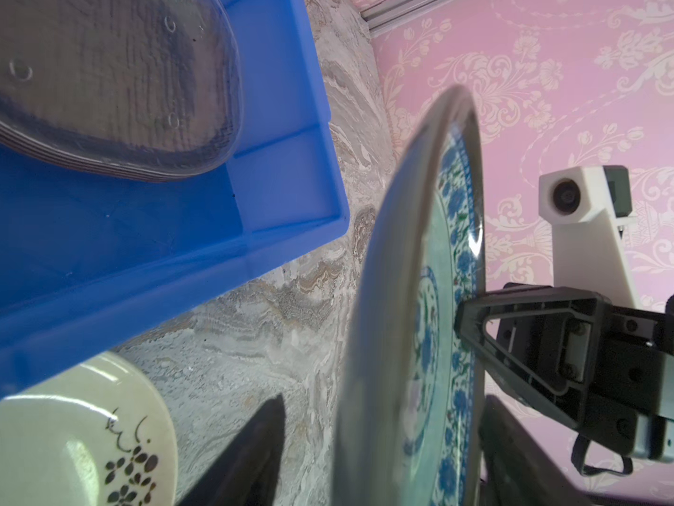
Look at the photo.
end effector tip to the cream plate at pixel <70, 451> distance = 16.9 cm
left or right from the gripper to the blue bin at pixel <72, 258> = Left
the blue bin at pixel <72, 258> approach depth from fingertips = 7.7 cm
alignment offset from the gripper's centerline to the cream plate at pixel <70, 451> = Left by 15.1 cm, then down by 7.0 cm
